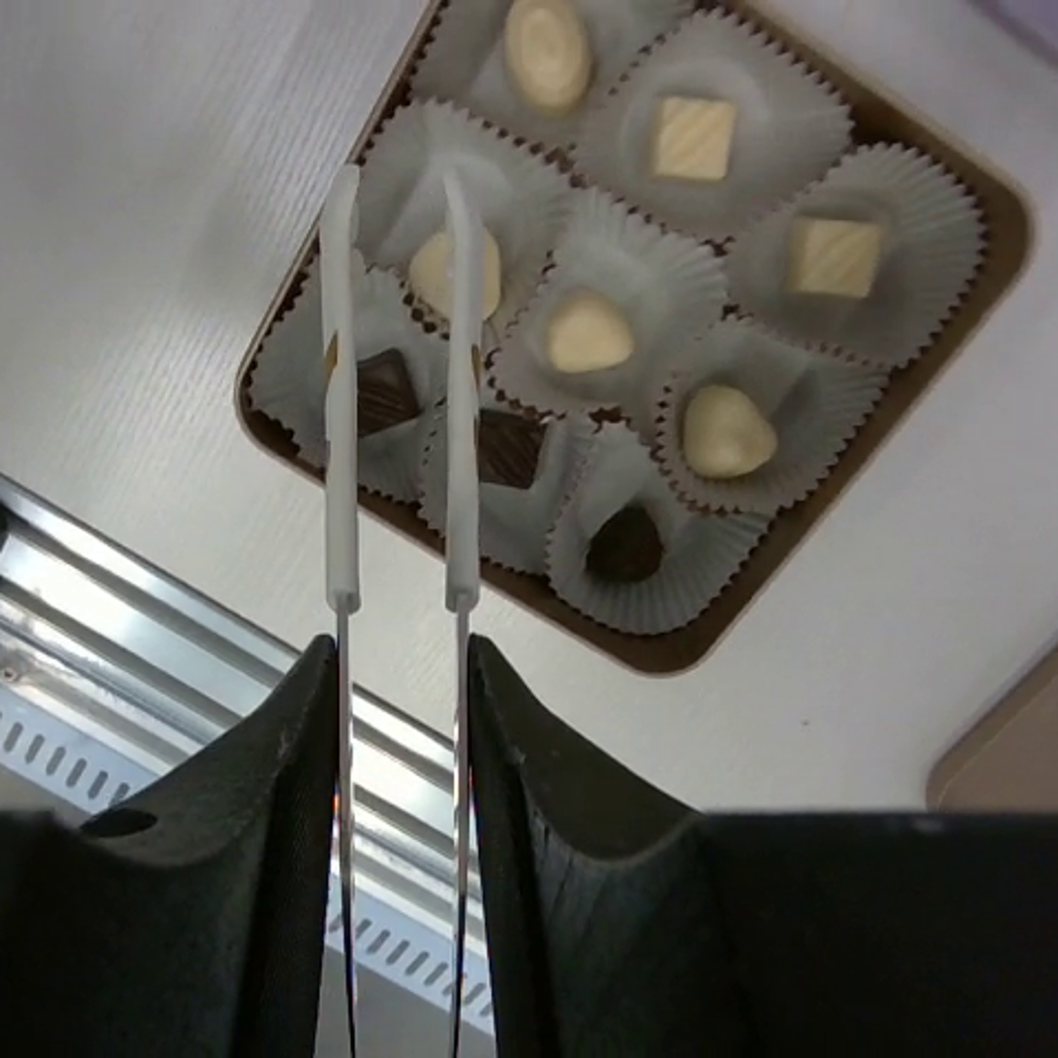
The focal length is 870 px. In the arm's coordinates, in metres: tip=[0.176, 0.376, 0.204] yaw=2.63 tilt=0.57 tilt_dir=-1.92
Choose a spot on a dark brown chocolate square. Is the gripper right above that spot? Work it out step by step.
Dark brown chocolate square: pixel (508, 439)
Where the gripper would land: (452, 450)
Error right in the picture: about 0.020 m
Error up in the picture: about 0.002 m
Picture right, in the arm's axes = (cos(yaw), sin(yaw)) = (cos(2.63), sin(2.63)) = (-0.872, 0.490)
Picture up, in the arm's axes = (-sin(yaw), cos(yaw)) = (-0.490, -0.872)
Move = error right * picture right + error up * picture up = 0.020 * (-0.872, 0.490) + 0.002 * (-0.490, -0.872) = (-0.018, 0.008) m
New position = tip + move = (0.176, 0.376) + (-0.018, 0.008) = (0.158, 0.384) m
Length of the move = sqrt((-0.018)^2 + 0.008^2) = 0.01970 m
Lined up (within 0.02 m)? 0.01970 < 0.02, so yes
